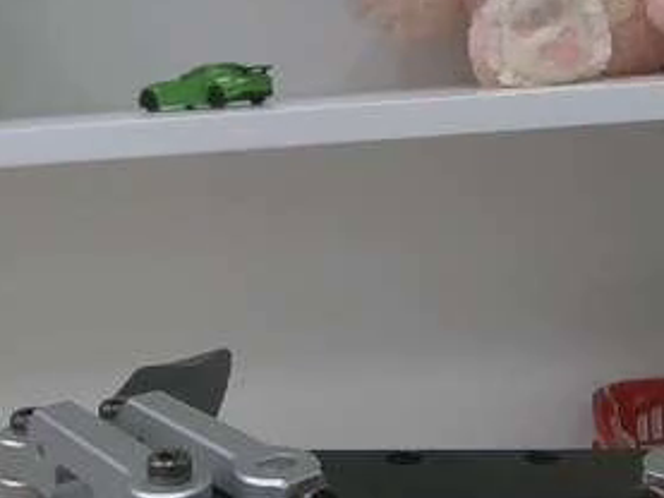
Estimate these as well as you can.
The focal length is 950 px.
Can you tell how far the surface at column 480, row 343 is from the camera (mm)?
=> 711
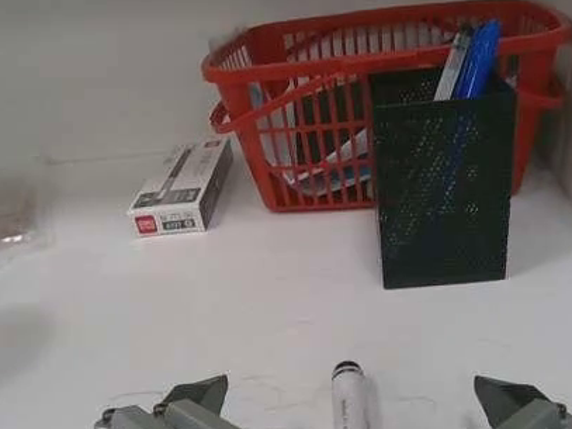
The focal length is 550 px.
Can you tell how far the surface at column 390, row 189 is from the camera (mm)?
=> 292
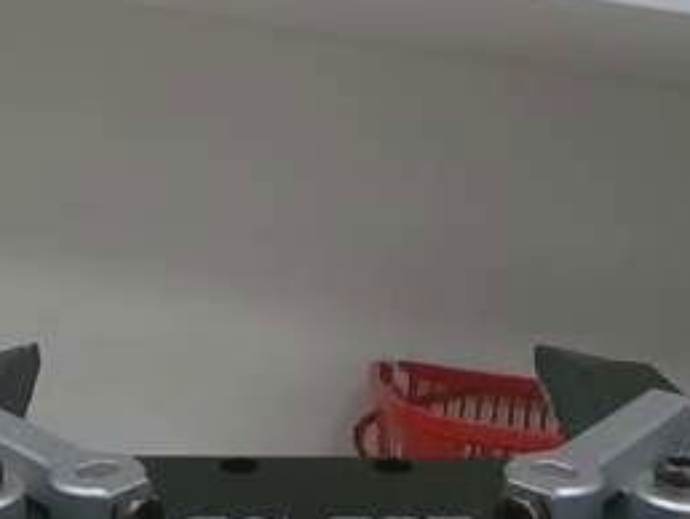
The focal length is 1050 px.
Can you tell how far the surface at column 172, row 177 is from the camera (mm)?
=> 713
